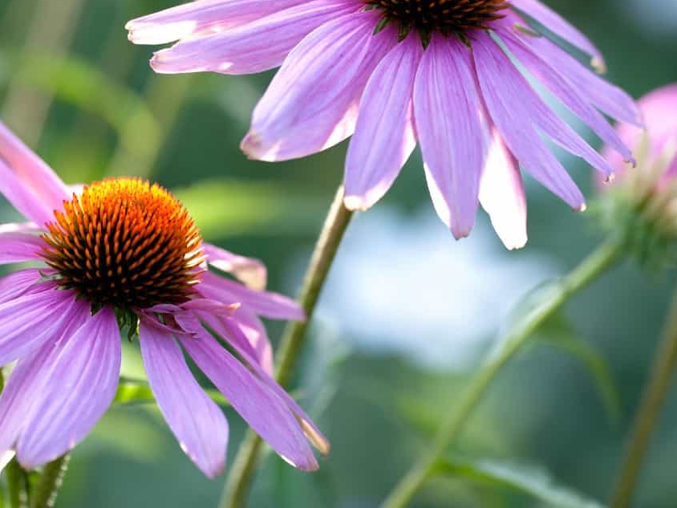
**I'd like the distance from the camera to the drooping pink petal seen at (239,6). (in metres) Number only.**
0.319

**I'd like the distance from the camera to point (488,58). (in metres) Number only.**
0.328

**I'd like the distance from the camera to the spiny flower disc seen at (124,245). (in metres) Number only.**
0.304

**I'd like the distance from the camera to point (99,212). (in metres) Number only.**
0.315

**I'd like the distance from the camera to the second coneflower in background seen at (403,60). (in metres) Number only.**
0.319

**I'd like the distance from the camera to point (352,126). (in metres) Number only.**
0.307

